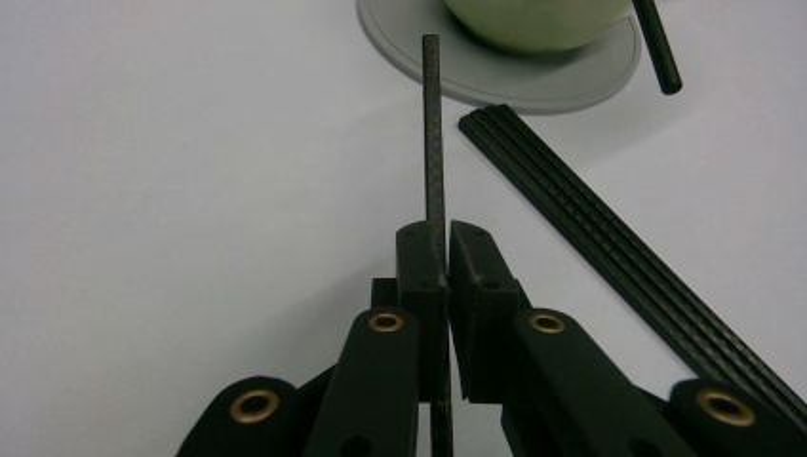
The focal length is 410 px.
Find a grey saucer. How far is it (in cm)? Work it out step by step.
Position in the image: (558, 82)
Edges: (375, 47), (633, 70)
Apparent size = sqrt((633 - 375)^2 + (70 - 47)^2) = 259 px
True size: about 13.4 cm
Depth = focal length * true size / apparent size = 410 * 13.4 / 259 = 21.2 cm
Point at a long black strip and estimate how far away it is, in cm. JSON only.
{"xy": [653, 290], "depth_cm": 15.1}
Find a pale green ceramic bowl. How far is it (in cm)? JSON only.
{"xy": [522, 25], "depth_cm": 18.0}
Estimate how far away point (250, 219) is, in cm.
15.1
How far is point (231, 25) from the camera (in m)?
0.206
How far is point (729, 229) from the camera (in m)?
0.172
